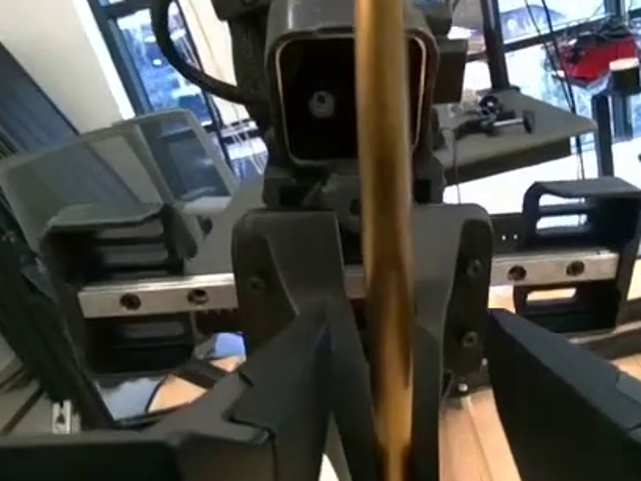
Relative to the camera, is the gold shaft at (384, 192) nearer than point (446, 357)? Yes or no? yes
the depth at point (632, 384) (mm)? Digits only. 67
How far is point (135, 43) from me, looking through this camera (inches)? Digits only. 128.1
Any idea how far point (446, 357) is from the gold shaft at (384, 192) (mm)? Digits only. 79
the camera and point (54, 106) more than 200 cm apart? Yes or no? yes
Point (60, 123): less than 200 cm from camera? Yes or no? no
